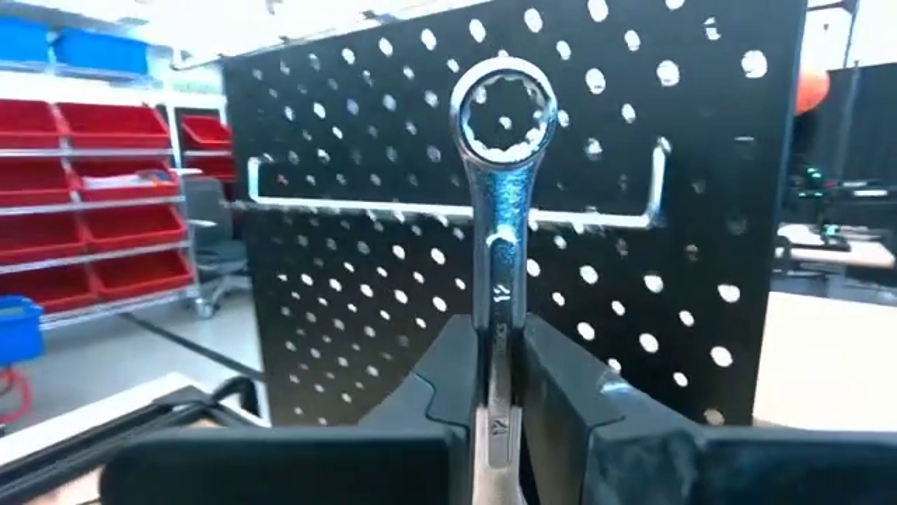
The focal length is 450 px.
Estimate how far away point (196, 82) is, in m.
3.516
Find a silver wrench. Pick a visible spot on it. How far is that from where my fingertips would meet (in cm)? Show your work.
Where the fingertips would meet: pixel (496, 332), depth ~ 10.9 cm
Silver wrench: pixel (499, 169), depth ~ 8.7 cm
Ahead = object depth - fingertip depth = 8.7 - 10.9 = -2.2 cm
Right of the fingertips ~ -0.1 cm
Down from the fingertips ~ -3.5 cm
Straight-line distance = sqrt(ahead**2 + right**2 + down**2) = sqrt((-2.2)**2 + (-0.1)**2 + (-3.5)**2) = 4.1 cm
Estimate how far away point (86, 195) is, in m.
2.907
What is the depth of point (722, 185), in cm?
15.9
